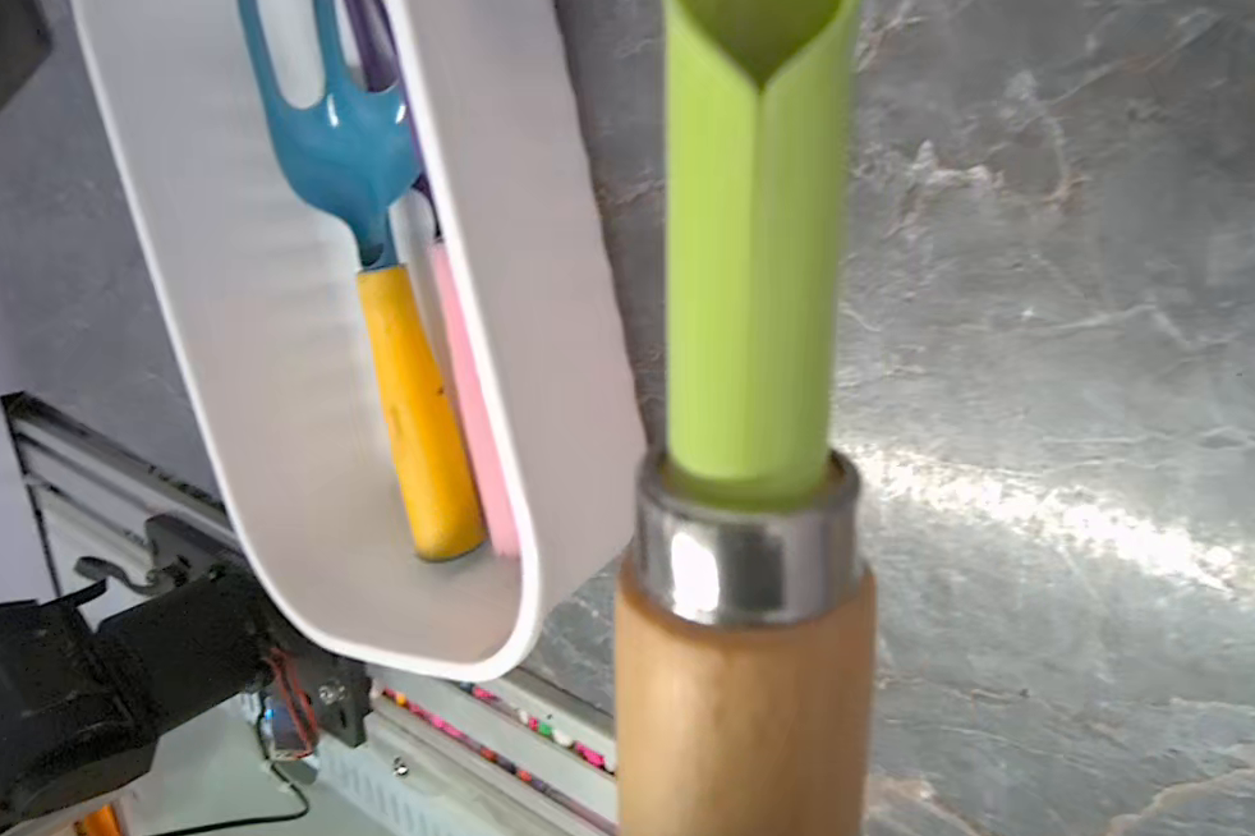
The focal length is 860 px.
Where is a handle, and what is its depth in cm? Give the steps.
Position in the image: (430, 462)
Endpoints: (382, 269), (454, 556)
Apparent span = √((454 - 382)² + (556 - 269)²) = 296 px
Real span ≈ 9.8 cm
Distance from the camera = focal length · real span / apparent span = 860 · 9.8 / 296 = 28.5 cm
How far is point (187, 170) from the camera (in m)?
0.290
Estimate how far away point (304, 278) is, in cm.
31.6
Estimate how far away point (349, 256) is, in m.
0.326
